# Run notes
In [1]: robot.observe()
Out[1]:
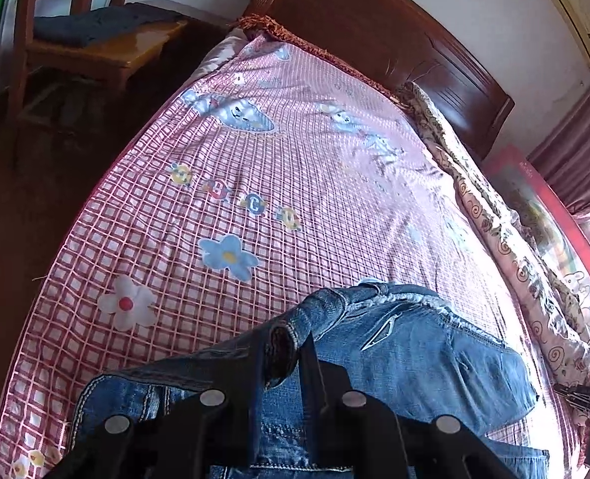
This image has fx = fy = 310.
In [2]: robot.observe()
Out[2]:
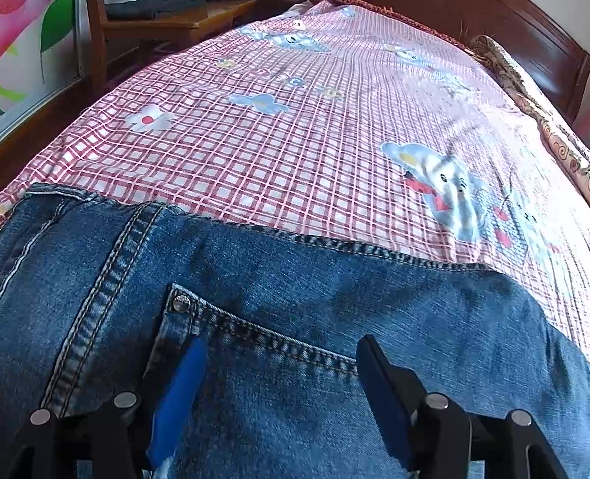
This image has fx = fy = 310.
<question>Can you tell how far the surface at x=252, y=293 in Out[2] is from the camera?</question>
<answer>13.5 cm</answer>
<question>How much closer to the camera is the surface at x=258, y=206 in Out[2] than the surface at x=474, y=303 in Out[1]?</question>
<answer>34.0 cm</answer>
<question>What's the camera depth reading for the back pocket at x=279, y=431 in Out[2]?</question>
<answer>10.4 cm</answer>
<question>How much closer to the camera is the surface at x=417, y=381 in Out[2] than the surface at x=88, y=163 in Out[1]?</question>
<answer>73.2 cm</answer>
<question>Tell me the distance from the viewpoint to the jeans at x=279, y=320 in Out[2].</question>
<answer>13.4 cm</answer>
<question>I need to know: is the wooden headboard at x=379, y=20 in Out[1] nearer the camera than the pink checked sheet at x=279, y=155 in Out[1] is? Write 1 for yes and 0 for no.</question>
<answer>0</answer>
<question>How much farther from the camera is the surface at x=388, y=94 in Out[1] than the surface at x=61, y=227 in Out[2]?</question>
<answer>105.3 cm</answer>
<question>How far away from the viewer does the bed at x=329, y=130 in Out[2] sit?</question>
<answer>27.5 cm</answer>
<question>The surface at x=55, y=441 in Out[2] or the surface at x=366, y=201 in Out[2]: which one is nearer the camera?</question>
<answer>the surface at x=55, y=441 in Out[2]</answer>
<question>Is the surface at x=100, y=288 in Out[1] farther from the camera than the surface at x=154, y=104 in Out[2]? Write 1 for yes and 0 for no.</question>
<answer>0</answer>
